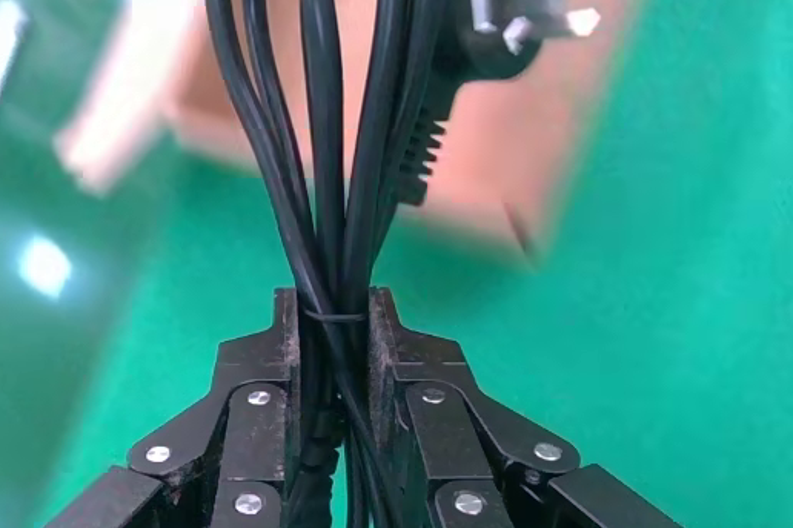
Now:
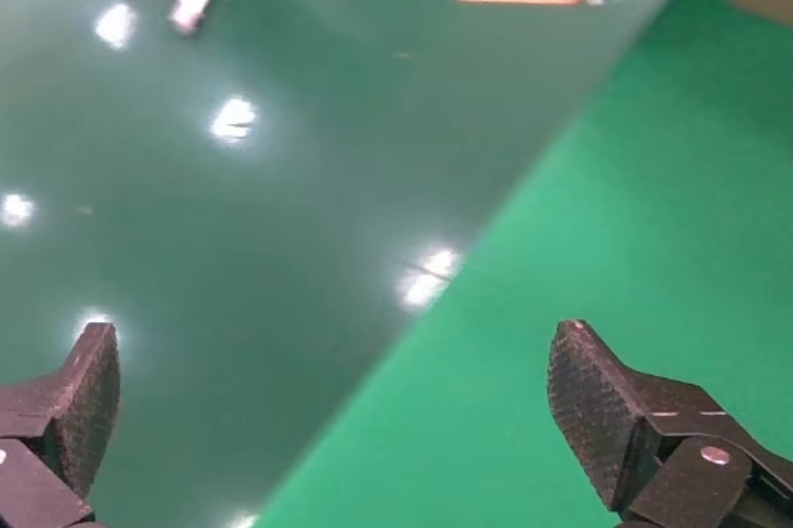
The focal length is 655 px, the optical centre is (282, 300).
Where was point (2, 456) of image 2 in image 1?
on the gripper
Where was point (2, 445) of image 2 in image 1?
on the gripper
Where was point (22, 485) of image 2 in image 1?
on the gripper
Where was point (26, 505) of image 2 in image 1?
on the gripper
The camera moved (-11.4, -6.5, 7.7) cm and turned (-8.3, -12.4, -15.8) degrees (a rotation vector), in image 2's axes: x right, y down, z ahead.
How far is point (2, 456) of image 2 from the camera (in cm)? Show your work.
In image 1: it moves with the camera, so can't triangulate
Depth ≈ 10.3 cm
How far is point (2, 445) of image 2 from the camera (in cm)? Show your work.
In image 1: it moves with the camera, so can't triangulate
Depth ≈ 10.6 cm
